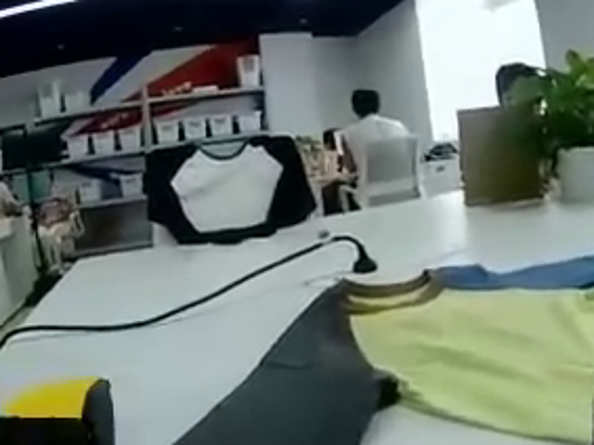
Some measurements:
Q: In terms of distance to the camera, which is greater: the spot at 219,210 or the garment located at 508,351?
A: The spot at 219,210
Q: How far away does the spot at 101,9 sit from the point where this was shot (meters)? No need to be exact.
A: 4.1 metres
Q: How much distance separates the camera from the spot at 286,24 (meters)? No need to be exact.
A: 5.3 metres
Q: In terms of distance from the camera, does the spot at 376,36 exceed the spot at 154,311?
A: Yes
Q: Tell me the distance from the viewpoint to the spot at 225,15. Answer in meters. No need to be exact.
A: 4.9 metres
